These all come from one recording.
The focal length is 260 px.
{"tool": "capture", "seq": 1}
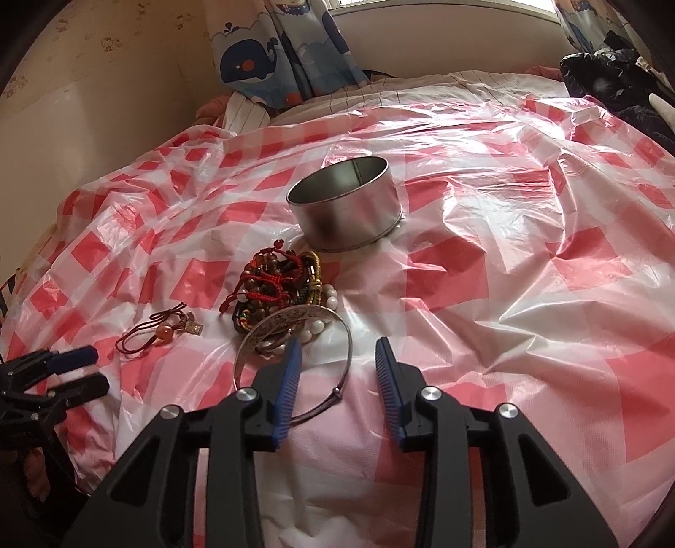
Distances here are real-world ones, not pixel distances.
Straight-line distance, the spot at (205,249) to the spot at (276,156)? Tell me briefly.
About 33.8 cm.

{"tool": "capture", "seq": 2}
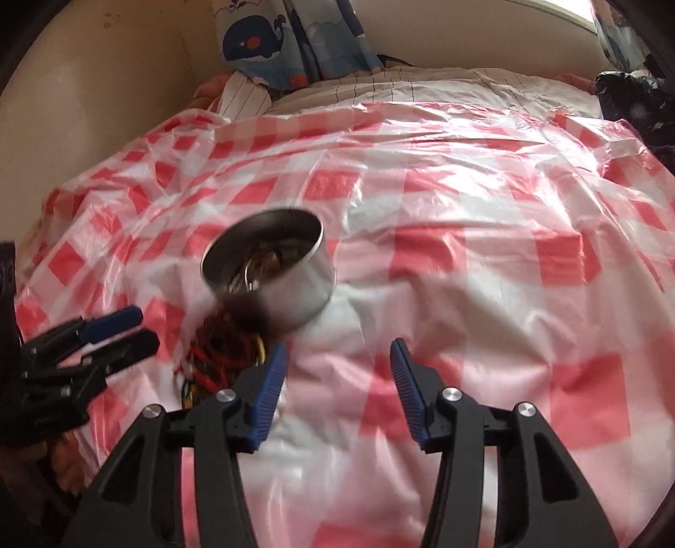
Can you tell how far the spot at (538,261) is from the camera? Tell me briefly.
14.4 cm or so.

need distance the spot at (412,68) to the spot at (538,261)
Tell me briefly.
Close to 93.2 cm.

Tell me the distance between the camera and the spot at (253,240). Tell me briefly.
22.6 cm, roughly.

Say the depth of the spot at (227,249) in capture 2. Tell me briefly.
Depth: 21.1 cm.

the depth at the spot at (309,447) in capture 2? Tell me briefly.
It's 12.7 cm away.

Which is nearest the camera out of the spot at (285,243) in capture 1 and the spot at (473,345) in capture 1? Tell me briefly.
The spot at (473,345) in capture 1 is nearer the lens.

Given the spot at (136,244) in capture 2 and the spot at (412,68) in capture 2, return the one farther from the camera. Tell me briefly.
The farther one is the spot at (412,68) in capture 2.

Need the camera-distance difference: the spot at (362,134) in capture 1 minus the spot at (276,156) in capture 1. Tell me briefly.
-6.7 cm, approximately.

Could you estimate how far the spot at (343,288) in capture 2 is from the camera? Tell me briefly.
Roughly 19.8 cm from the viewpoint.

